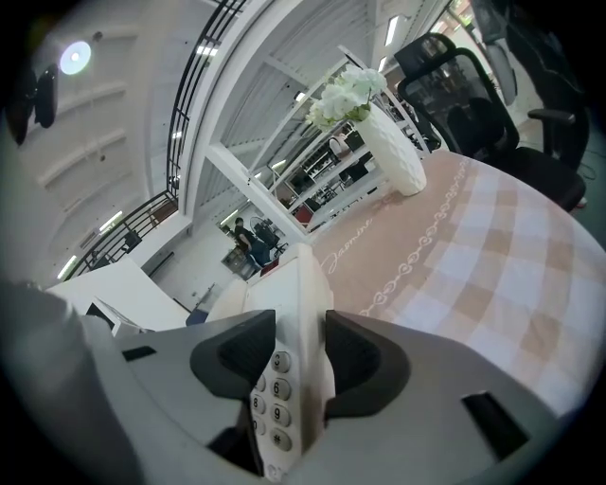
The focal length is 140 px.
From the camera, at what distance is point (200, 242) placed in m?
4.30

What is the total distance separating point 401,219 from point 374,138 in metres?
0.15

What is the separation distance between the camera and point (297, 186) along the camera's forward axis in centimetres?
676.8

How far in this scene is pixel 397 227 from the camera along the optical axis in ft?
0.73

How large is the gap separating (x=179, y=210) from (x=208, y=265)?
2045 millimetres

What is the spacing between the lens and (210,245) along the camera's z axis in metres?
4.50

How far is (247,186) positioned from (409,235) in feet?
7.21

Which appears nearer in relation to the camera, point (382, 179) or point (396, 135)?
point (396, 135)

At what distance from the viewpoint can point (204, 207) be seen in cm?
389.6

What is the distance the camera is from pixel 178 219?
3.11 m

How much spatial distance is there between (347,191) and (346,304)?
208.9 centimetres

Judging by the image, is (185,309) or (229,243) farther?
(229,243)

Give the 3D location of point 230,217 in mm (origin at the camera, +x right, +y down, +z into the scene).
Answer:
(-2627, -846, 4934)

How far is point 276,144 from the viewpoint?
178.2 cm

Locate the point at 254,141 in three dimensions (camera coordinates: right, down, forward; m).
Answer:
(-1.226, -2.562, 3.174)

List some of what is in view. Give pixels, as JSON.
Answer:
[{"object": "keypad", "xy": [270, 398]}, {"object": "round ceiling lamp", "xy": [76, 57]}]

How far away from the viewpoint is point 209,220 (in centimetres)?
468.3

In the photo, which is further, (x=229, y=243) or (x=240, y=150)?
(x=229, y=243)
